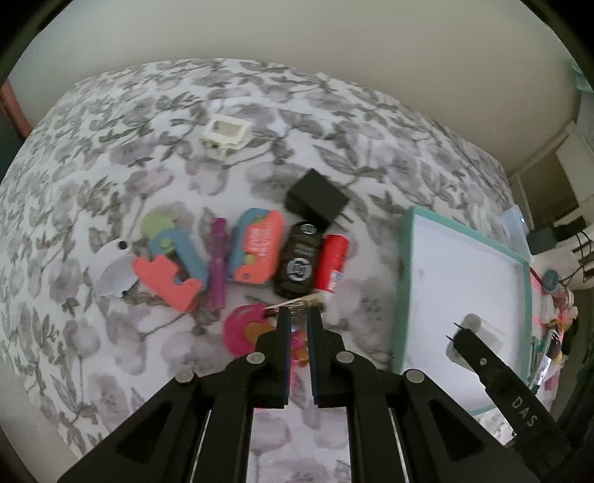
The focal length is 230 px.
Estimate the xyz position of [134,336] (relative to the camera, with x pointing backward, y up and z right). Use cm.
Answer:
(-16.6, -7.6, -15.2)

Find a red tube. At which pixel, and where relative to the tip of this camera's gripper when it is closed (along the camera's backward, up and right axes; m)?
[332, 260], offset (-0.065, 0.030, 0.032)

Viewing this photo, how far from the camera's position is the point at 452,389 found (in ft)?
0.617

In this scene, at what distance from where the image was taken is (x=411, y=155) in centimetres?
27.8

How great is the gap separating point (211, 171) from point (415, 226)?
0.794 feet

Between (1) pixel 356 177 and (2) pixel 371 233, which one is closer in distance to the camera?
(2) pixel 371 233

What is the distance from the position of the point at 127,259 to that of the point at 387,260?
0.866 ft

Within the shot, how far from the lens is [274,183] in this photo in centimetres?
23.5

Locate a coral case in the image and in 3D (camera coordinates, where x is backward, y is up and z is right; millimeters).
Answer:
(256, 249), at (-189, 5, -33)

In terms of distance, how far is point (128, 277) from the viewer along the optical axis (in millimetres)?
177

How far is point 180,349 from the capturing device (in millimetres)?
172

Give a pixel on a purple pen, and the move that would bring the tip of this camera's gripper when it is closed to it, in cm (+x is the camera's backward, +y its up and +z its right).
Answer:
[218,267], offset (-5.5, 2.4, -6.5)

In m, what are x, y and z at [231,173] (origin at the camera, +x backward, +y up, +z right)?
(-0.232, 0.089, -0.070)

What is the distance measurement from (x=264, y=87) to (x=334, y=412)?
43.6 cm

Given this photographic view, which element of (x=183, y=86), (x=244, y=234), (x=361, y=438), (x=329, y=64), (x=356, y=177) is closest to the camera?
(x=361, y=438)

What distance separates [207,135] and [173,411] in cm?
25.6

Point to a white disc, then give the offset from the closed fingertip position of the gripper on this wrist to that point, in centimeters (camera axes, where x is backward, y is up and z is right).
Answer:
[113, 271], offset (-3.6, 1.9, -17.4)

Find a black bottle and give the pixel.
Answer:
[301, 260]

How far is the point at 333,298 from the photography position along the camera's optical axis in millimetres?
207

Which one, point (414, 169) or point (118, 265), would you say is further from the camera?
point (414, 169)

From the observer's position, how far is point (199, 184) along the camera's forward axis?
22.2cm

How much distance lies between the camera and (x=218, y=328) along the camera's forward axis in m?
0.184

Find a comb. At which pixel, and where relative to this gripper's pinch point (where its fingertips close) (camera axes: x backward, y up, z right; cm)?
(297, 306), offset (-3.7, -0.4, 0.1)
